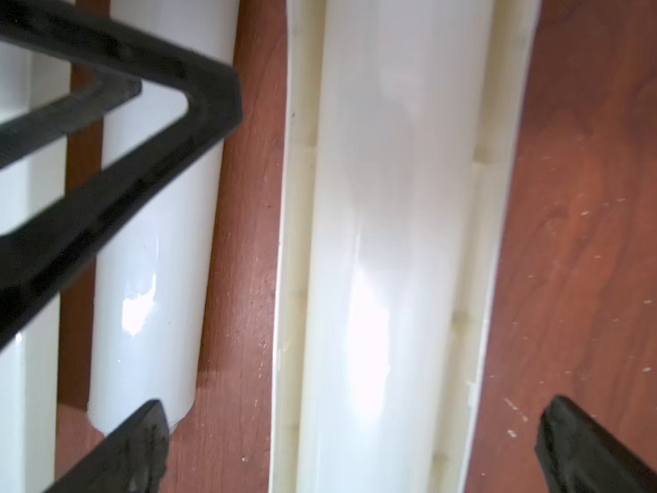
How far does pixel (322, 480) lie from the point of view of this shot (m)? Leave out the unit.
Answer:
0.177
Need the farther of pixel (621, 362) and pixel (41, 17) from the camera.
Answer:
pixel (621, 362)
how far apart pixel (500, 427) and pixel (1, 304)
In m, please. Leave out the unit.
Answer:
0.235
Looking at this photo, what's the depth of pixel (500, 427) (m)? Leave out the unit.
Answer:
0.222
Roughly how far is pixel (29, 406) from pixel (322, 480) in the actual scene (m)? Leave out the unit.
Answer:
0.153
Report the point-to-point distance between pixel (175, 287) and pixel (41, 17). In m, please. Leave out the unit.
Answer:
0.169
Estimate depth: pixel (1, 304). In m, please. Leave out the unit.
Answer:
0.073
